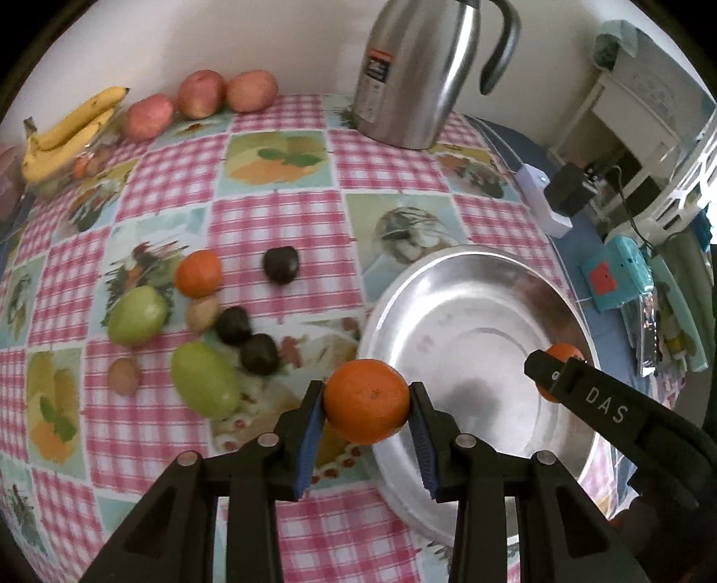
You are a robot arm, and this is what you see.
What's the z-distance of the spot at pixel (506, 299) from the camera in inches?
9.0in
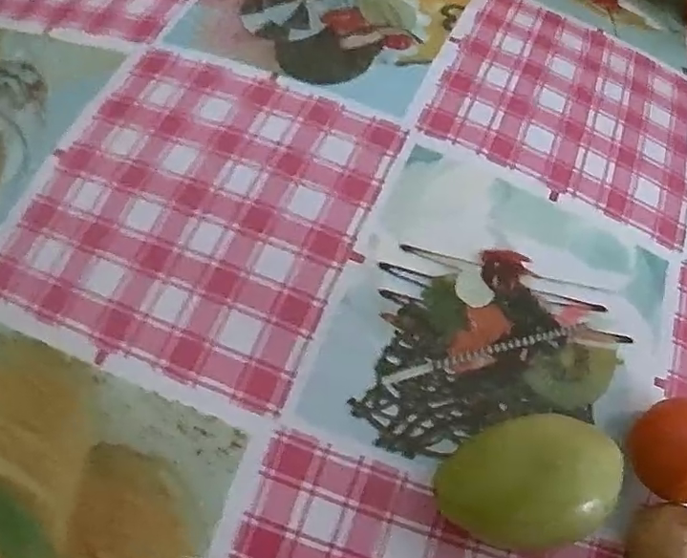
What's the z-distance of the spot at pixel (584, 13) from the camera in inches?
11.2in
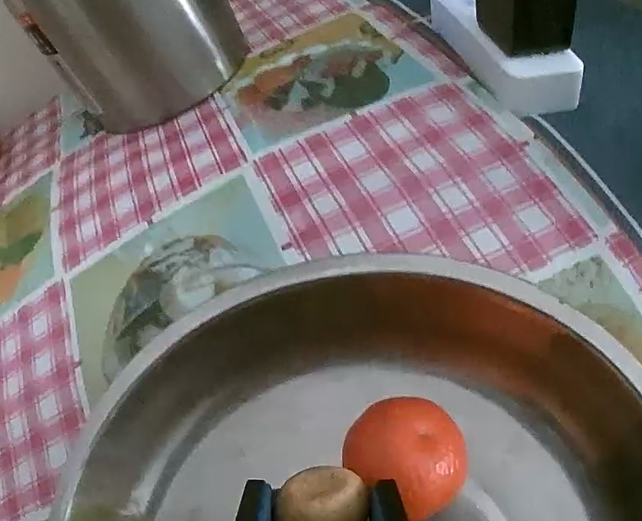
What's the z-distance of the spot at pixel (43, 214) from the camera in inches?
10.9in
